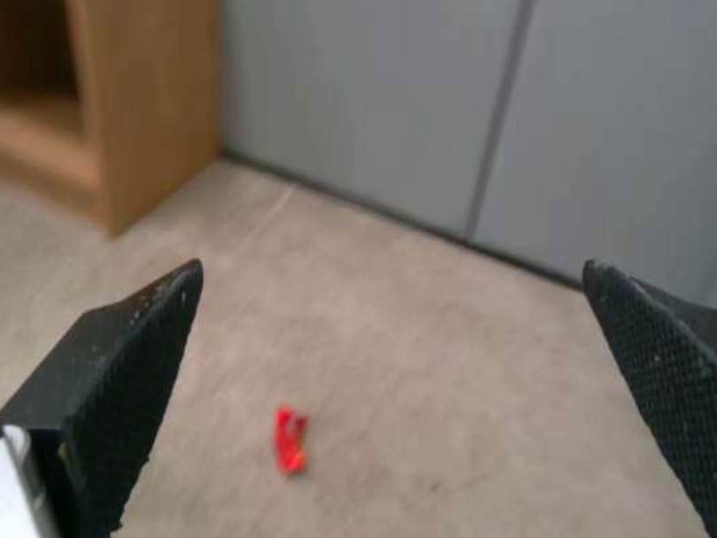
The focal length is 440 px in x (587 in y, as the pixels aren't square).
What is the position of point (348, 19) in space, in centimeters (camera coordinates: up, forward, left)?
(35.3, 81.0, 1.9)

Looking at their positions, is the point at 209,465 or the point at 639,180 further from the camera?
the point at 639,180

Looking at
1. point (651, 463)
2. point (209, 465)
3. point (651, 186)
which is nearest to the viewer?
point (209, 465)

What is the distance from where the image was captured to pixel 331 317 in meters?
0.695

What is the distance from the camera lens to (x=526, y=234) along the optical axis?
87.6cm

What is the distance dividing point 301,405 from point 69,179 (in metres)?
0.508

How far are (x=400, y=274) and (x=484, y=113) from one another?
27.5 cm

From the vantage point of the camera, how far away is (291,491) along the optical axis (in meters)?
0.486

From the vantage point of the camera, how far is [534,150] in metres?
0.809

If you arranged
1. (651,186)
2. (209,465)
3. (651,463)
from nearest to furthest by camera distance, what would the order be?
(209,465)
(651,463)
(651,186)

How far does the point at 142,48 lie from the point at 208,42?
0.635ft

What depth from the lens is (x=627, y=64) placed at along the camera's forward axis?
2.329ft

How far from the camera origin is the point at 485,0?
0.733 meters

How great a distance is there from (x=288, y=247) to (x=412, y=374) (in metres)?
0.305

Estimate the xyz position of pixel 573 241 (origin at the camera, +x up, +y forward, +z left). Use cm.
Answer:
(4.1, 85.5, -42.5)

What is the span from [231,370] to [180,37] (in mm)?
484

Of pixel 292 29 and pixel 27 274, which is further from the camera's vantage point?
pixel 292 29

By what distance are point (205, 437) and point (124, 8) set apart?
1.611 ft

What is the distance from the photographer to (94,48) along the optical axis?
0.606 m

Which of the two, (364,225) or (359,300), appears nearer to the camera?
(359,300)

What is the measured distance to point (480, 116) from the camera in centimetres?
81.1

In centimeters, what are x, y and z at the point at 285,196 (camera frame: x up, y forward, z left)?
(11.7, 92.9, 15.6)

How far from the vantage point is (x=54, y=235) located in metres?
0.700
